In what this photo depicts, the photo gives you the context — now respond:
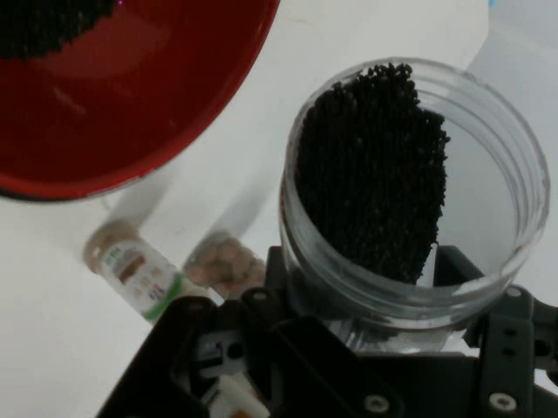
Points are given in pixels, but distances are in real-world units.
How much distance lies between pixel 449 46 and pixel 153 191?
46.9cm

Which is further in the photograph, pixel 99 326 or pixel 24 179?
pixel 99 326

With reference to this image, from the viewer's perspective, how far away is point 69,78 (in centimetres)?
22.5

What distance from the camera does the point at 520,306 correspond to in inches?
5.47

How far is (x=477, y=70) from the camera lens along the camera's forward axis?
1.049 metres

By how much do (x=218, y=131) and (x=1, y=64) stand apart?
177 mm

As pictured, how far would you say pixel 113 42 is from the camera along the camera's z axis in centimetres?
23.6

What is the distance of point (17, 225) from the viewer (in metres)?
0.277

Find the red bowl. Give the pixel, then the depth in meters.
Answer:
(132, 113), 0.233 meters

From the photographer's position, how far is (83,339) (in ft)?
1.267

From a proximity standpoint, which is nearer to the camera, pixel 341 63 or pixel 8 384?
pixel 8 384

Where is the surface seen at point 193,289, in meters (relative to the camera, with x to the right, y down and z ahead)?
(-0.051, 0.048, 0.313)

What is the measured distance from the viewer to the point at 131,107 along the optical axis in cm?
23.3

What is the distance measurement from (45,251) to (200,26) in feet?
0.521

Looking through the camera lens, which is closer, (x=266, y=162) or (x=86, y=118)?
(x=86, y=118)

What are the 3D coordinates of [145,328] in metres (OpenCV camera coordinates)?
(-0.115, 0.103, 0.454)

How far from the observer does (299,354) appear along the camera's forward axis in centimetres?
10.7

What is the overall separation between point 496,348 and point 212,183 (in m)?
0.311
